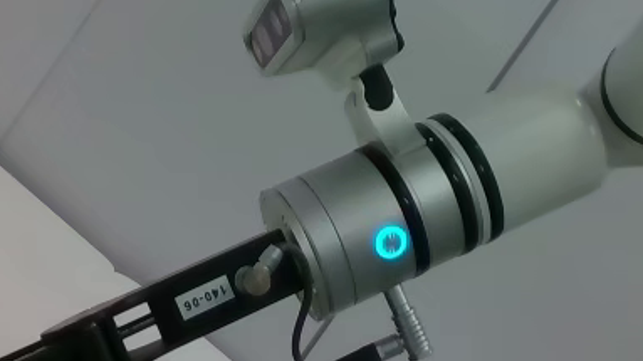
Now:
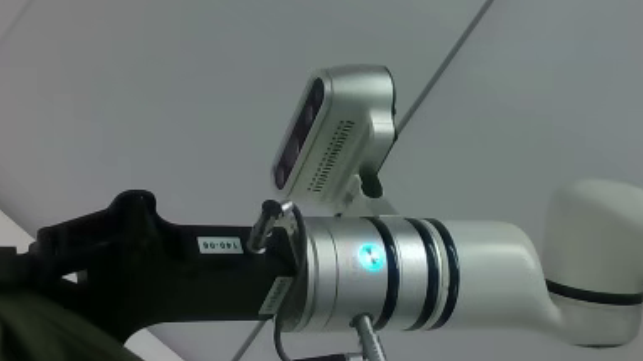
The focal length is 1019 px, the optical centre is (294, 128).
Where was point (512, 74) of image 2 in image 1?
[571, 84]
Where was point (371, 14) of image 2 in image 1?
[428, 24]
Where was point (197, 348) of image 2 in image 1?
[255, 357]
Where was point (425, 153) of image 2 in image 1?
hidden
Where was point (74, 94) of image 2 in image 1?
[134, 106]
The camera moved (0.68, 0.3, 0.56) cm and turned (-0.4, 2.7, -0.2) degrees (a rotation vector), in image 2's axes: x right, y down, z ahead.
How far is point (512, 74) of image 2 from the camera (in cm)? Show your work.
In image 1: (571, 84)
Lens distortion: small
Corrected for the turn = (571, 84) rotated by (0.4, -2.7, 0.2) degrees = (520, 78)
Shift in x = 520 - 512 = 8 px, too small to triangulate
Depth ≈ 87.7 cm
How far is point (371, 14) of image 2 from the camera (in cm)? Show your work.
In image 1: (428, 24)
Lens distortion: small
Corrected for the turn = (428, 24) rotated by (0.4, -2.7, 0.2) degrees = (380, 18)
Shift in x = 380 - 371 = 9 px, too small to triangulate
Depth ≈ 91.4 cm
